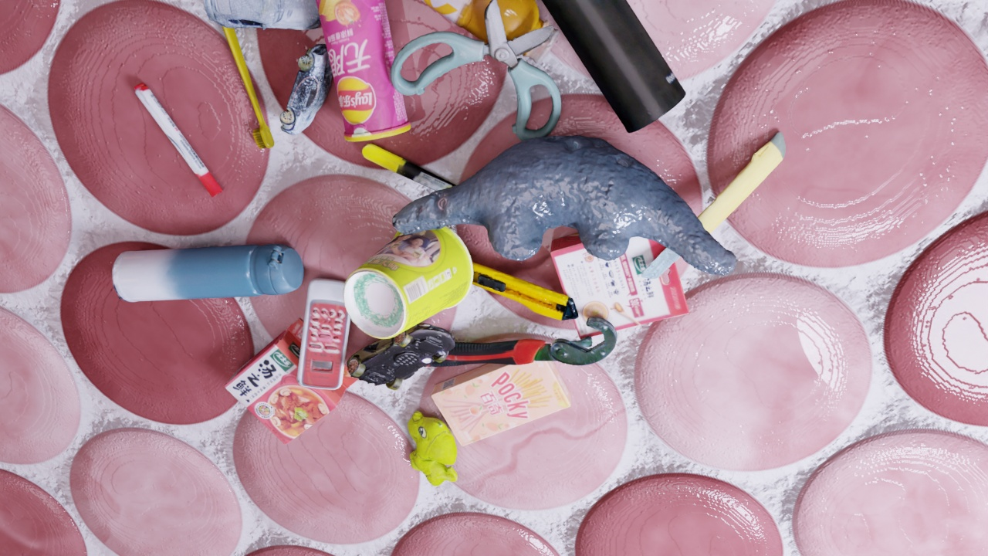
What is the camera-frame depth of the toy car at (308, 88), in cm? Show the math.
Edge pixels: (322, 43), (293, 134)
Physical size parallel to the image plane ≈ 10.2 cm
Size in the image = √((322 − 293)² + (134 − 43)²) = 96 px
Focal length ≈ 710 px
Depth = focal length × physical size / size in the image = 710 × 10.2 / 96 = 75.4 cm
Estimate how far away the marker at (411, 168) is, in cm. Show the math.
Edge pixels: (362, 148), (446, 188)
Physical size parallel to the image plane ≈ 10.5 cm
Size in the image = √((446 − 362)² + (188 − 148)²) = 93 px
Depth = focal length × physical size / size in the image = 710 × 10.5 / 93 = 80.2 cm
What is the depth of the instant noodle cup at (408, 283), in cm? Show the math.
Edge pixels: (346, 311), (468, 249)
Physical size parallel to the image plane ≈ 14.9 cm
Size in the image = √((468 − 346)² + (311 − 249)²) = 137 px
Depth = focal length × physical size / size in the image = 710 × 14.9 / 137 = 77.2 cm
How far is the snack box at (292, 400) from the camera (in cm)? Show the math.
Edge pixels: (228, 392), (303, 322)
Physical size parallel to the image plane ≈ 13.1 cm
Size in the image = √((303 − 228)² + (392 − 322)²) = 103 px
Depth = focal length × physical size / size in the image = 710 × 13.1 / 103 = 90.3 cm
